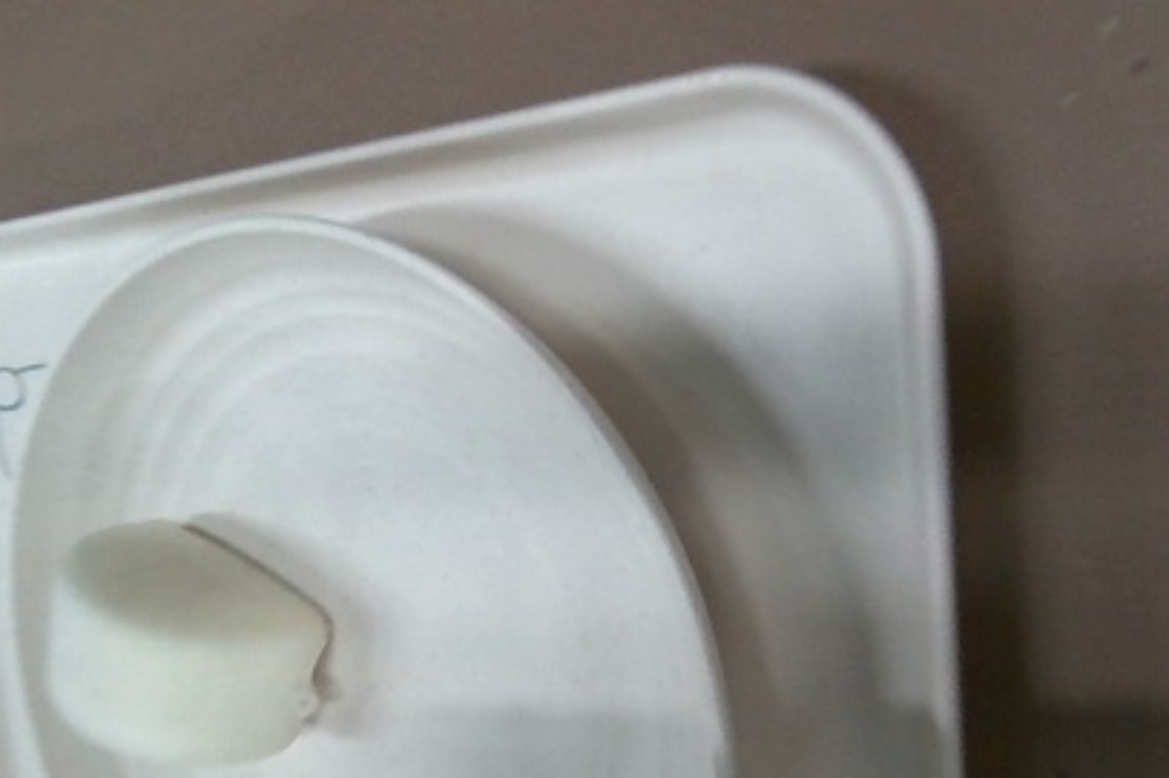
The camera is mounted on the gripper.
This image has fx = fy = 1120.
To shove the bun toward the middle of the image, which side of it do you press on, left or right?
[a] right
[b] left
b
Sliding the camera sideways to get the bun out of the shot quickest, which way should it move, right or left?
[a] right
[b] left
a
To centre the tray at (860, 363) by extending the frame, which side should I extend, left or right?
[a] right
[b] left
a
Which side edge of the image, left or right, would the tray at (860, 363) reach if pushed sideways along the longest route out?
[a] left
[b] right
a
